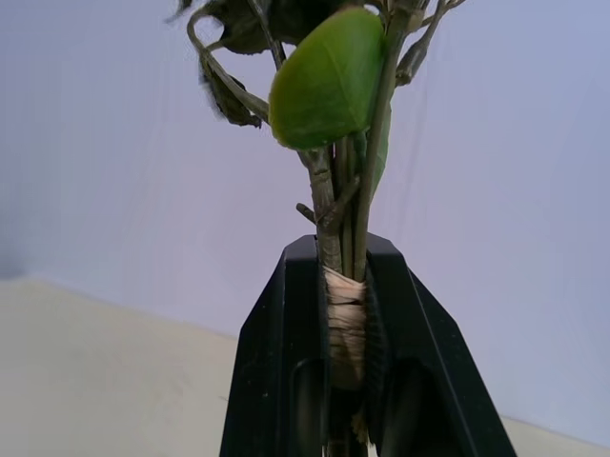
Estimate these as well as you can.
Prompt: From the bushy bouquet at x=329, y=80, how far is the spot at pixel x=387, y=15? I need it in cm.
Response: About 2.2 cm

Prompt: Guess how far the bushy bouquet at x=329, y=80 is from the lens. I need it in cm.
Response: About 6.2 cm

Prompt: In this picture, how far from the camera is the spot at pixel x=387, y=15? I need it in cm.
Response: About 7.0 cm

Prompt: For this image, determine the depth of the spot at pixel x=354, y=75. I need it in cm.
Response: About 6.4 cm

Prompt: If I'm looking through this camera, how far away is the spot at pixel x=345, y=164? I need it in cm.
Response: About 7.1 cm

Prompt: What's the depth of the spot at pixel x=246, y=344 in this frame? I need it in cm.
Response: About 6.4 cm

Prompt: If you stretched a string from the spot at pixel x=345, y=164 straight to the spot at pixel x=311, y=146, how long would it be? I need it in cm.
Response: About 0.8 cm

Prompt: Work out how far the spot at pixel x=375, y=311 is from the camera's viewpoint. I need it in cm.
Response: About 6.6 cm

